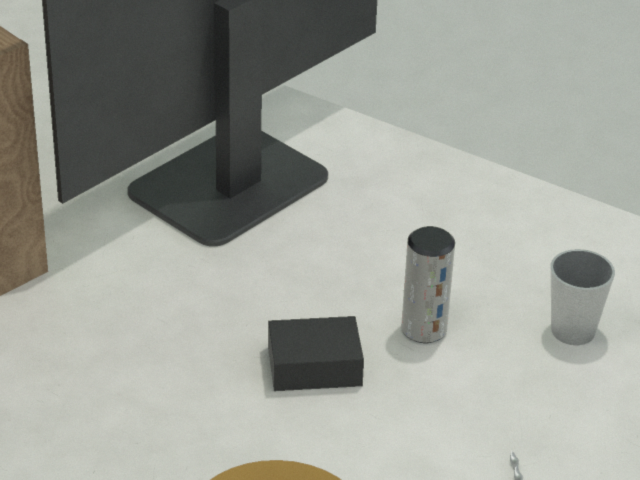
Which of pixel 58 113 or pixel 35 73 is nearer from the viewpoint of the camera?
pixel 58 113

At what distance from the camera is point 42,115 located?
2.34 meters

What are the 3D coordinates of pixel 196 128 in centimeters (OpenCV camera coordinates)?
(-14.9, -13.5, 211.6)

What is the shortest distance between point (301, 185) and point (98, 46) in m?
0.39

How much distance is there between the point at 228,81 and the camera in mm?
2081

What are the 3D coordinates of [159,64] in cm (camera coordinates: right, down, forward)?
(-18.5, -20.2, 201.2)

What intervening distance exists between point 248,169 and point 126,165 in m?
0.20

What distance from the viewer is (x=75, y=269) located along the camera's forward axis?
208.3 cm

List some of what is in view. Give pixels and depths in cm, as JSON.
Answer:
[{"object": "monitor", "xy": [183, 85], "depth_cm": 206.1}, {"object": "cup", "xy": [578, 294], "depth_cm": 194.0}]

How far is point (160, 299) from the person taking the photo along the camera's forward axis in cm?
204.3

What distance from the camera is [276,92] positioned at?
2398 mm

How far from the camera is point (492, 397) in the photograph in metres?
1.93

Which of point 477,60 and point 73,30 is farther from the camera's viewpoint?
point 477,60

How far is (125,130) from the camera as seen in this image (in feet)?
6.62

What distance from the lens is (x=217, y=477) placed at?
70.61 inches

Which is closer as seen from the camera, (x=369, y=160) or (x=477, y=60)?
(x=369, y=160)

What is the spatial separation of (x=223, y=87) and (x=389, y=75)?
6.996 feet

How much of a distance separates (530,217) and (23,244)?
2.063 ft
